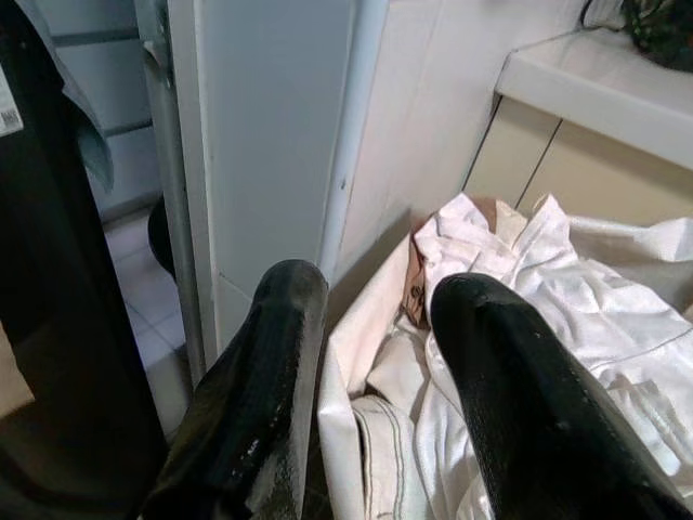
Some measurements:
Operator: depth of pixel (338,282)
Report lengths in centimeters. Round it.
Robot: 33 cm
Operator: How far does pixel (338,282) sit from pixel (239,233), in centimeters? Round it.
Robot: 8 cm
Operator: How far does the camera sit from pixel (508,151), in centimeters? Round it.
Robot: 40 cm
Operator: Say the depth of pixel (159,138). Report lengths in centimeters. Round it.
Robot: 32 cm
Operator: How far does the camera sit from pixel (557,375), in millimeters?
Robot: 62 mm
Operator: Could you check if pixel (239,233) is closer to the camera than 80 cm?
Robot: Yep
